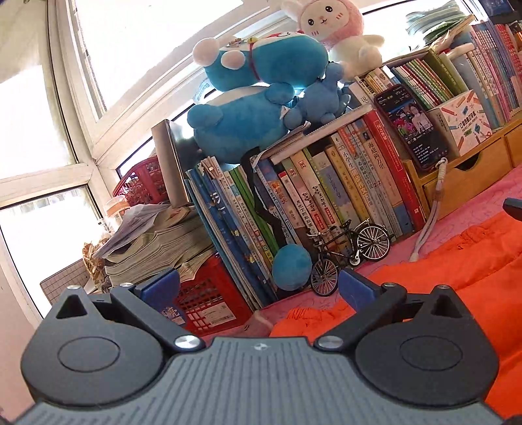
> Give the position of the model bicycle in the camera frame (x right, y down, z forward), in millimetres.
[164, 72, 409]
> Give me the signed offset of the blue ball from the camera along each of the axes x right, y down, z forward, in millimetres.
[50, 87, 376]
